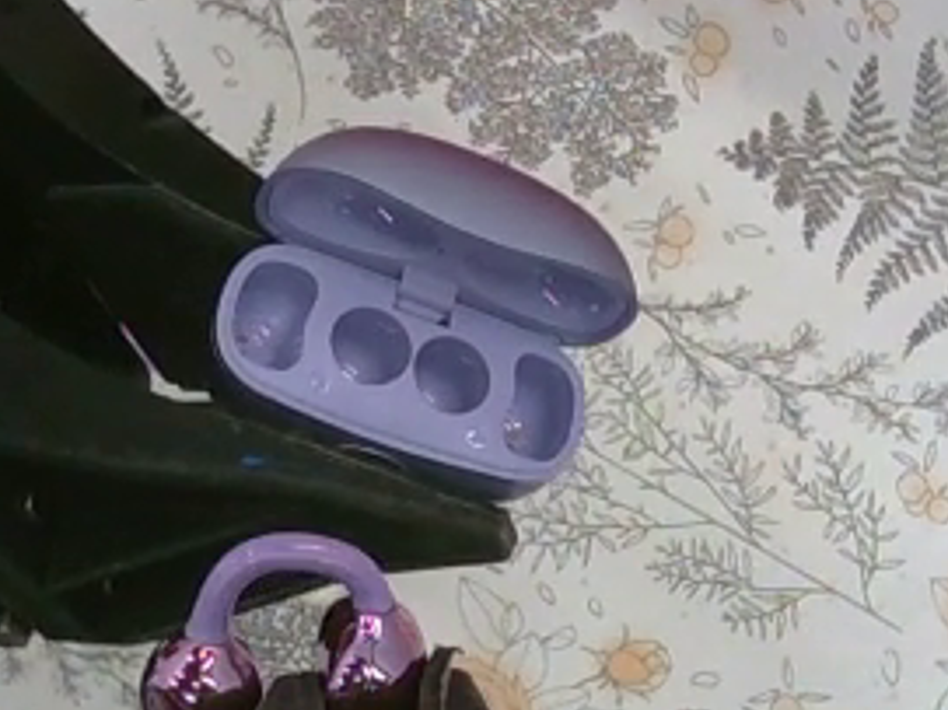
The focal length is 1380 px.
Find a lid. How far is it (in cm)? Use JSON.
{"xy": [425, 211], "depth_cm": 20.6}
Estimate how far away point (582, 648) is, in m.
0.424
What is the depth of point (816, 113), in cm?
41.8
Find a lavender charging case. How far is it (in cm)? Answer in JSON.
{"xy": [425, 292], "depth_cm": 22.3}
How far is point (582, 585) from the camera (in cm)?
42.5
